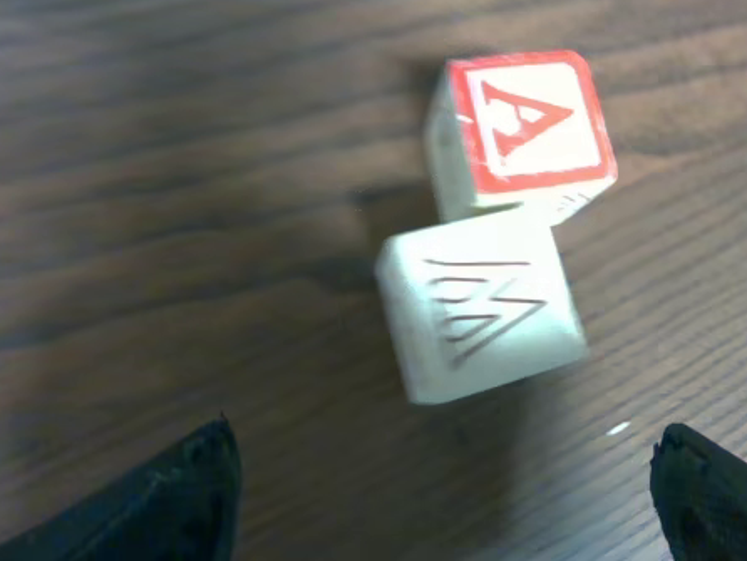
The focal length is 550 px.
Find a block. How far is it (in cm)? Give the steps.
Position in the image: (479, 307)
Opposite edges: (455, 221), (500, 384)
Apparent size = sqrt((500 - 455)^2 + (384 - 221)^2) = 169 px
True size ≈ 3.0 cm
Depth = focal length * true size / apparent size = 550 * 3.0 / 169 = 9.8 cm
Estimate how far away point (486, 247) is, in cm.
10.0
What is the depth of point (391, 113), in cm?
13.7
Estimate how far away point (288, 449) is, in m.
0.11
